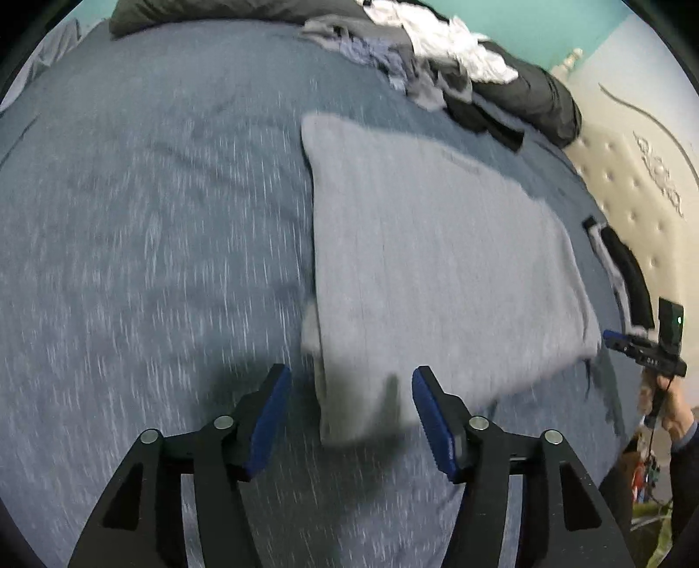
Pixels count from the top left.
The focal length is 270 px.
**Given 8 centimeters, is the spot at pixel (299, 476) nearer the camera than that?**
no

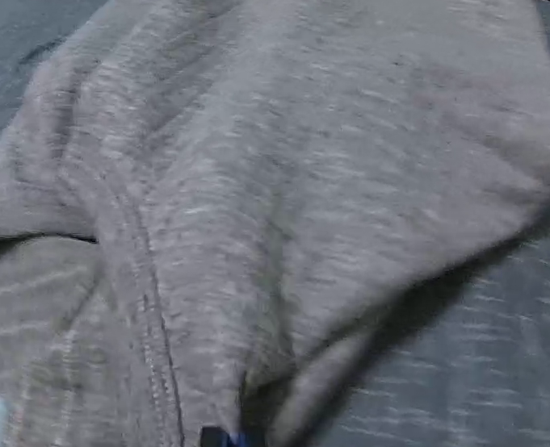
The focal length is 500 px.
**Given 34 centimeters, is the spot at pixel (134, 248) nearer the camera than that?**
yes

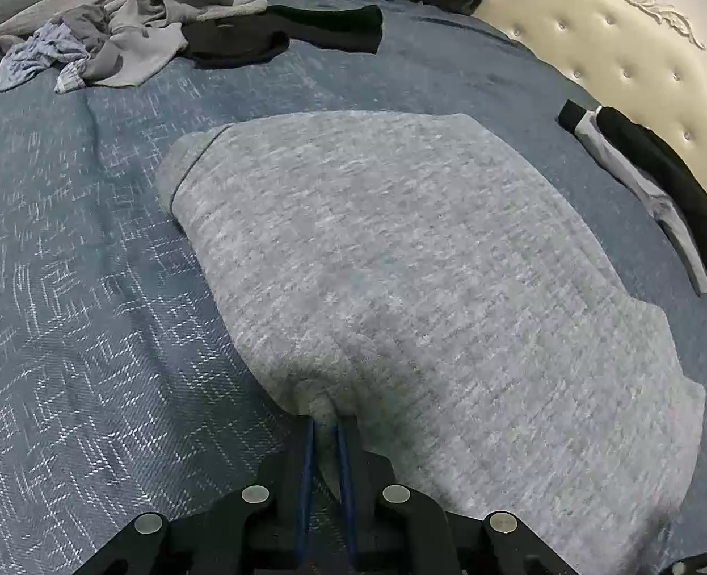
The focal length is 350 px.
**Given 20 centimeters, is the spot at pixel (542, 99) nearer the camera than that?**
no

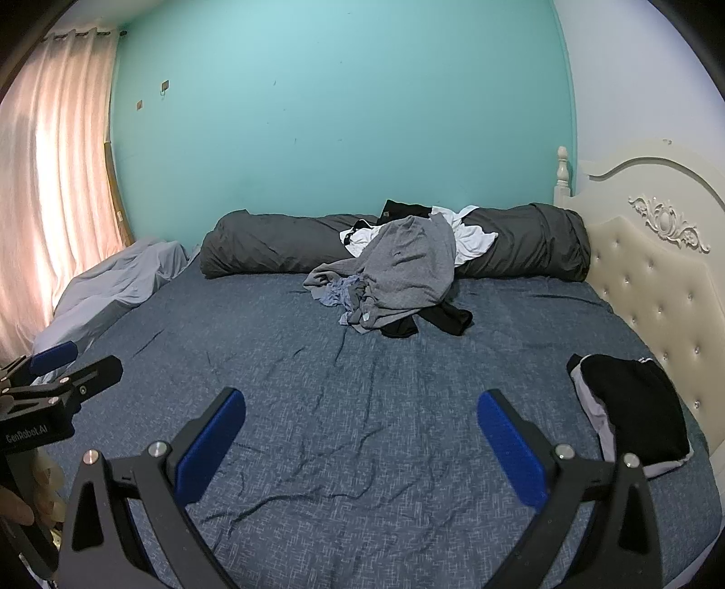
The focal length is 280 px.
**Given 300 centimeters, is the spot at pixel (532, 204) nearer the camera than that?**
yes

